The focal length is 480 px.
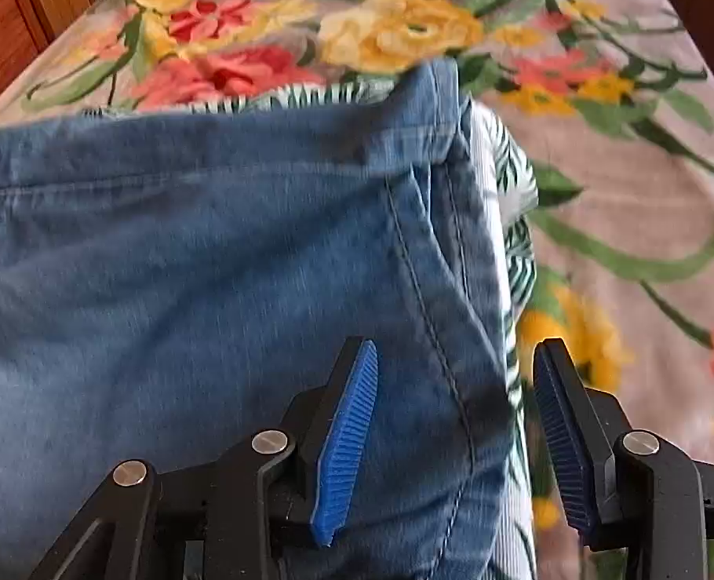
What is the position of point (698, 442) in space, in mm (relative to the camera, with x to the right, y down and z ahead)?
(268, 136, 310)

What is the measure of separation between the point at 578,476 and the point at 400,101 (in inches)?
6.03

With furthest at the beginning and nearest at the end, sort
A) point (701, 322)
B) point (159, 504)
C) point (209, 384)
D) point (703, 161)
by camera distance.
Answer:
point (703, 161) → point (701, 322) → point (209, 384) → point (159, 504)

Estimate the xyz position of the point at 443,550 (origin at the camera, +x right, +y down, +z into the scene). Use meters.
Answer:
(0.021, 0.074, 0.121)

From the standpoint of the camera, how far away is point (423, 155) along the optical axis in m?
0.18

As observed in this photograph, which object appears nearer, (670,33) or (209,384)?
(209,384)

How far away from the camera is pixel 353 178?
0.17 meters

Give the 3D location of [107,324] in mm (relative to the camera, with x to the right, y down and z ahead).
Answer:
(-94, 15, 165)

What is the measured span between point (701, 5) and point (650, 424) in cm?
145.2

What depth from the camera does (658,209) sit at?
0.44m

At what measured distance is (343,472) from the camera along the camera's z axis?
0.09m

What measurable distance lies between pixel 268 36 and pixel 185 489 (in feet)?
2.86

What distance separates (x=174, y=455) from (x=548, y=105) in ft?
2.00

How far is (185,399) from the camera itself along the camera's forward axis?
5.87 inches

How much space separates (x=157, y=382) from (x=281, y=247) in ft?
0.21

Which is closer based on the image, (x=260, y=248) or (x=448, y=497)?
(x=448, y=497)

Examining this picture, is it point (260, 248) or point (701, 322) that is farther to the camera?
point (701, 322)

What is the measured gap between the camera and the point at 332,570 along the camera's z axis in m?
0.13

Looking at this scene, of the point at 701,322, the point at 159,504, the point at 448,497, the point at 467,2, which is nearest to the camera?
the point at 159,504

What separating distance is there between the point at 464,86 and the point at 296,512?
65.2cm

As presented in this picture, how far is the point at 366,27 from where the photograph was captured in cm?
74.9

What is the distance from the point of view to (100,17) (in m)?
0.93

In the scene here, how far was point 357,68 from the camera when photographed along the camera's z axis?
0.68 m
